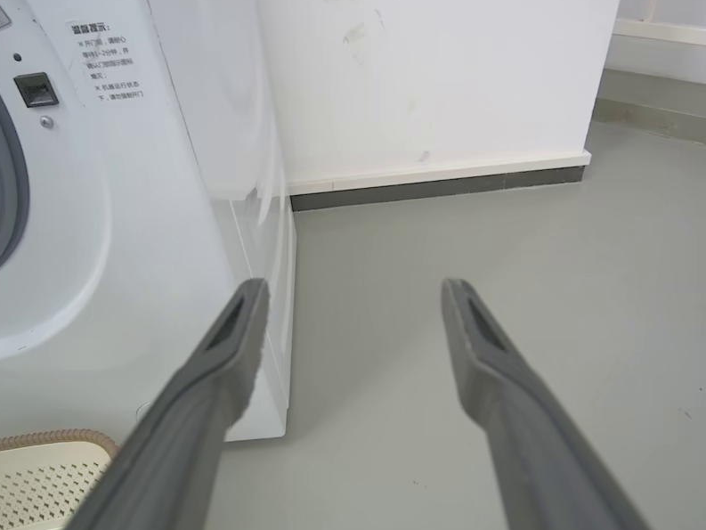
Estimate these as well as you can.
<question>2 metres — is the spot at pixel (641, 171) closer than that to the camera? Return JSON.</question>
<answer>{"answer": true}</answer>
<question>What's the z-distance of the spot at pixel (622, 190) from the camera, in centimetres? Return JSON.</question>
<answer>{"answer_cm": 100.8}</answer>
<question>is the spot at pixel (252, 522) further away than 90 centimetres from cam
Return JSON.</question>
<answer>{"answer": false}</answer>
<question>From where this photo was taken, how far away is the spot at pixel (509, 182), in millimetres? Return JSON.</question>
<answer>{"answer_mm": 1041}</answer>
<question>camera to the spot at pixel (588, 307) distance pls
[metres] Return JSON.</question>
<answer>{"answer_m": 0.744}</answer>
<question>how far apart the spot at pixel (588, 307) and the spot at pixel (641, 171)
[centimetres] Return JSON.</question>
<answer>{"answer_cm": 53.0}</answer>
